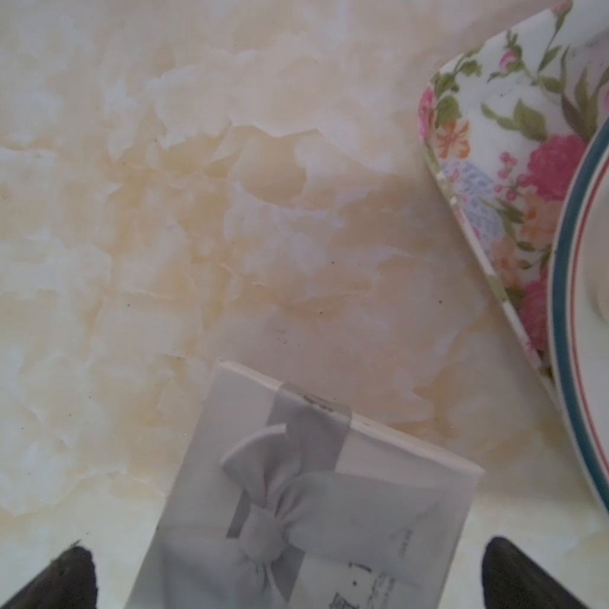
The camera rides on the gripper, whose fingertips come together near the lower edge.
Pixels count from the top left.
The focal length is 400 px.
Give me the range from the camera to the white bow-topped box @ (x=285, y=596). 9.8cm
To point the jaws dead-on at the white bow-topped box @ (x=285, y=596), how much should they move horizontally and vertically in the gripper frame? left by 0.1cm, down by 0.9cm
